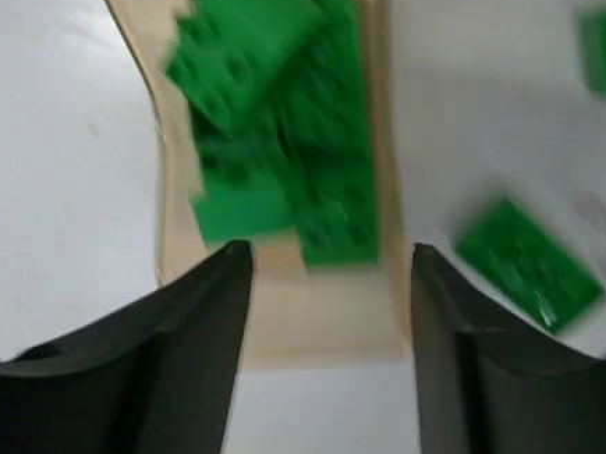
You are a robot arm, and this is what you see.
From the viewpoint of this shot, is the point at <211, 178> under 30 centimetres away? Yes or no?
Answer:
Yes.
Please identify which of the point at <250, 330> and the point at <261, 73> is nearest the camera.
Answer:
Going with the point at <261, 73>.
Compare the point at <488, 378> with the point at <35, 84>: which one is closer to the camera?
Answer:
That would be the point at <488, 378>.
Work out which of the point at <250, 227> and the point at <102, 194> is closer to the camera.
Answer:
It looks like the point at <250, 227> is nearer.
